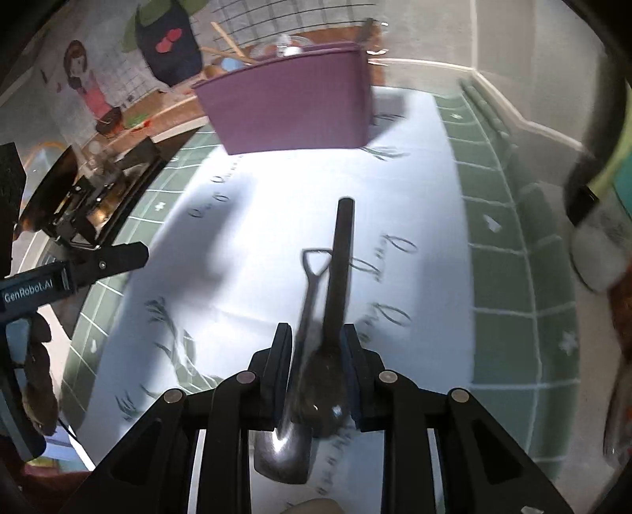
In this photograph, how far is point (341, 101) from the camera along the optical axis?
17.7 centimetres

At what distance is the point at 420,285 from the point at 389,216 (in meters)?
0.059

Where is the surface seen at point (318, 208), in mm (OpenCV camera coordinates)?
(2, -48, 190)

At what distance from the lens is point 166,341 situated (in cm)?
15.7

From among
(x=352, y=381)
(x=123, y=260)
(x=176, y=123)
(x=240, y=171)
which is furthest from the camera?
(x=176, y=123)

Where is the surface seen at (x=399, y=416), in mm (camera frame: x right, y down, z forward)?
(24, 42, 58)

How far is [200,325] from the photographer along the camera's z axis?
15.8 cm

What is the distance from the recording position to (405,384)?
0.071 m

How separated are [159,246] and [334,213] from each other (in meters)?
0.180

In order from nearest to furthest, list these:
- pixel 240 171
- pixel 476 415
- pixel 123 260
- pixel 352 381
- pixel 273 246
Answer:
pixel 476 415
pixel 352 381
pixel 123 260
pixel 273 246
pixel 240 171

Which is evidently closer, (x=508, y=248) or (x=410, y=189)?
(x=508, y=248)

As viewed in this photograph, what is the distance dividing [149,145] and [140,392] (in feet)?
1.247

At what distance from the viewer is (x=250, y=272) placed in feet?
0.564

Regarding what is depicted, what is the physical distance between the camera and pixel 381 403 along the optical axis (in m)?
0.068

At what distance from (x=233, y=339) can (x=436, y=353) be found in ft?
0.406

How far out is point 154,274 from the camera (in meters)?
0.196

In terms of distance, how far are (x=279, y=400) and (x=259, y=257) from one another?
11.9cm

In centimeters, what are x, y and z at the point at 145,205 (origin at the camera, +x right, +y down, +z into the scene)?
(-22.7, -8.5, 25.8)

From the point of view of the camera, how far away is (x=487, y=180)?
167 millimetres

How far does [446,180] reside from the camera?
0.584 feet

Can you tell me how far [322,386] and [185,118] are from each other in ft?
1.949

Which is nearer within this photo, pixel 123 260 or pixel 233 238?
pixel 123 260

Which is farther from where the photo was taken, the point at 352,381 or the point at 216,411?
the point at 352,381
